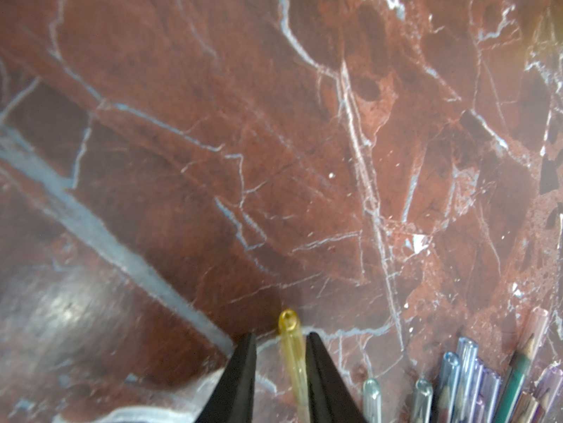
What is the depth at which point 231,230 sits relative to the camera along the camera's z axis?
88 millimetres

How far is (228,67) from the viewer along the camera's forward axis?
8.0 cm

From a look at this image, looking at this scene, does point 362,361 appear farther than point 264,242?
Yes

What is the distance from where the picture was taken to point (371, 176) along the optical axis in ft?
0.357

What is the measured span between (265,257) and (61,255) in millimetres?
64

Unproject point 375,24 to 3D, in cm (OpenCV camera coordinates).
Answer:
(3.9, -7.3, 9.9)

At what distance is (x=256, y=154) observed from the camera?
88 millimetres

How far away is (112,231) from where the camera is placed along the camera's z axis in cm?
7.4

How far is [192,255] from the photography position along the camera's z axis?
84mm

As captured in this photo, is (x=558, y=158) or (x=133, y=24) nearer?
(x=133, y=24)

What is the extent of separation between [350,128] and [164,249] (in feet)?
0.279

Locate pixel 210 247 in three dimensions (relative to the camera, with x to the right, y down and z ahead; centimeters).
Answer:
(-2.6, 1.2, 8.6)

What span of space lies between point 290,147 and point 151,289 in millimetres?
69

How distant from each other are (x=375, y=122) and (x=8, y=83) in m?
0.122

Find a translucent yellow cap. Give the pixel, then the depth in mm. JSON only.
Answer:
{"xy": [292, 351], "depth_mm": 104}

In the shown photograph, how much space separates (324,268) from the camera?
0.347ft

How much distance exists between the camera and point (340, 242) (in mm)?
107
